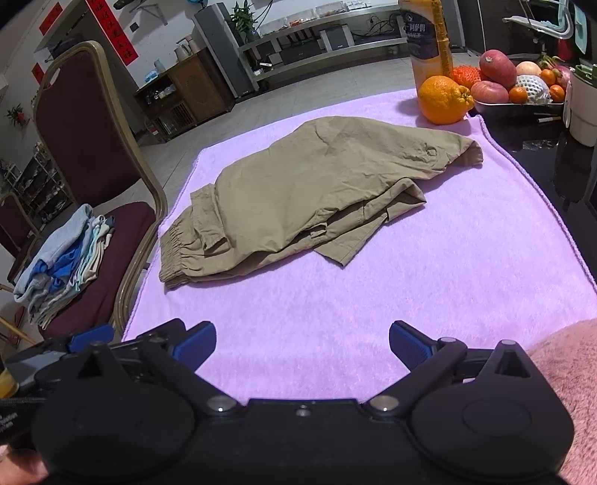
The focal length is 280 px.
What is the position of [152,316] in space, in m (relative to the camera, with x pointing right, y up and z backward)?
(-0.238, -0.091, -0.386)

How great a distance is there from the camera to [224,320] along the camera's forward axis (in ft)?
1.10

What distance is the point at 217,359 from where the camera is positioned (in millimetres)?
302

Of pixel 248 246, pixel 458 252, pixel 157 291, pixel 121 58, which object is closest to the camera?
pixel 458 252

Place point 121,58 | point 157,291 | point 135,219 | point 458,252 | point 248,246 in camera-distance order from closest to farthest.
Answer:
point 458,252 < point 248,246 < point 157,291 < point 135,219 < point 121,58

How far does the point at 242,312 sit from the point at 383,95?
1.865 feet

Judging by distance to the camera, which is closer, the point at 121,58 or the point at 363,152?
the point at 363,152

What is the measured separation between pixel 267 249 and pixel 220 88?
2.29 m

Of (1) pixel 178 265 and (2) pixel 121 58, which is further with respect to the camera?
(2) pixel 121 58

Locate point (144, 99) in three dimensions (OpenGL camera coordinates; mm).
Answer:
(-1470, 1482, -1950)

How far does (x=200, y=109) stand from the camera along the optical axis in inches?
81.14

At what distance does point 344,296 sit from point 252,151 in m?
0.44

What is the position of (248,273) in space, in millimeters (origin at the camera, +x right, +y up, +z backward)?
(-73, -19, -366)

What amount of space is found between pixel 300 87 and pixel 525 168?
2013 mm

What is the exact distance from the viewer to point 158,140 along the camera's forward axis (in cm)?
248.3

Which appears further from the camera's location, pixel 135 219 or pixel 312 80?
pixel 312 80

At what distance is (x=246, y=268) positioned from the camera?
14.09 inches

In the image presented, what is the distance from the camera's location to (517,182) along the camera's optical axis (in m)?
0.30

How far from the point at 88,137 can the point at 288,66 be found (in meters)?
1.92

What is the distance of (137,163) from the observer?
0.53 m

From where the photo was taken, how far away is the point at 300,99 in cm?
171.4

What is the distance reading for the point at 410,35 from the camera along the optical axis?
0.36m

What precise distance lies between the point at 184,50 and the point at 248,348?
8.196 feet
